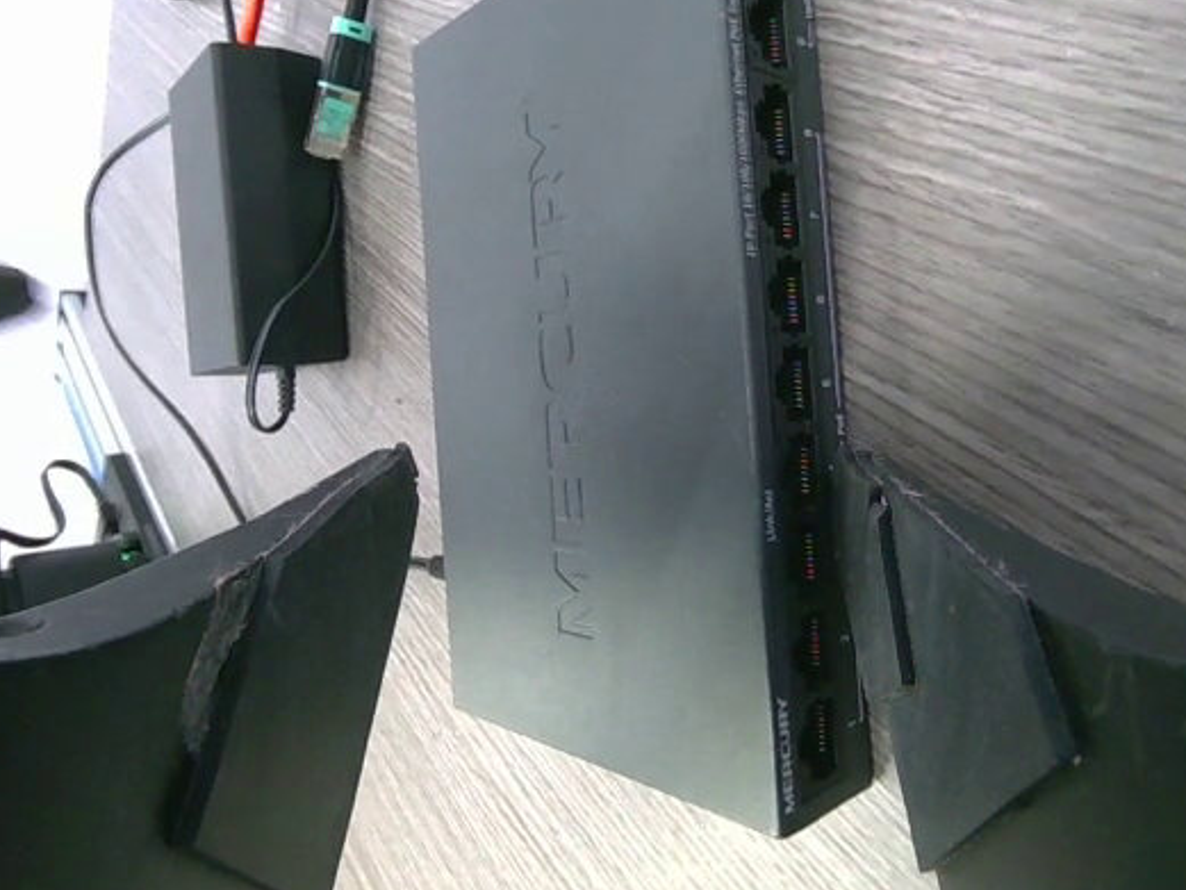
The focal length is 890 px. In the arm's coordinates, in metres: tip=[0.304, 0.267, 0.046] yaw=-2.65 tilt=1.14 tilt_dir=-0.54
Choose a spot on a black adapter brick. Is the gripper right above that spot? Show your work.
Black adapter brick: pixel (256, 199)
Going straight down, the gripper lands at: (656, 472)
Error right in the image: about -0.181 m
Error up in the image: about 0.075 m
Image right, in the arm's axes = (cos(yaw), sin(yaw)) = (cos(-2.65), sin(-2.65)) = (-0.882, -0.472)
Image up, in the arm's axes = (-sin(yaw), cos(yaw)) = (0.472, -0.882)
Move = error right * image right + error up * image up = -0.181 * (-0.882, -0.472) + 0.075 * (0.472, -0.882) = (0.195, 0.019) m
Goal = tip + move = (0.304, 0.267) + (0.195, 0.019) = (0.499, 0.286) m
Length of the move = sqrt(0.195^2 + 0.019^2) = 0.196 m
Lined up (within 0.02 m)? 0.196 >= 0.02, so no
